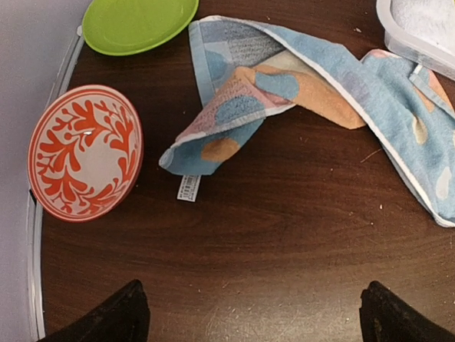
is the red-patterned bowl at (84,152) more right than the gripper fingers No
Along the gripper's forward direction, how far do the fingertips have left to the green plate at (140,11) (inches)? About 10.0 inches
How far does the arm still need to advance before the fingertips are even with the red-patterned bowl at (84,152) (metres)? About 0.139 metres
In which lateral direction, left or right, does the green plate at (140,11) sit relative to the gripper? Left
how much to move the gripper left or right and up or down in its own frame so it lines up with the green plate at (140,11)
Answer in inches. Left: 5.6 inches, then up: 6.1 inches
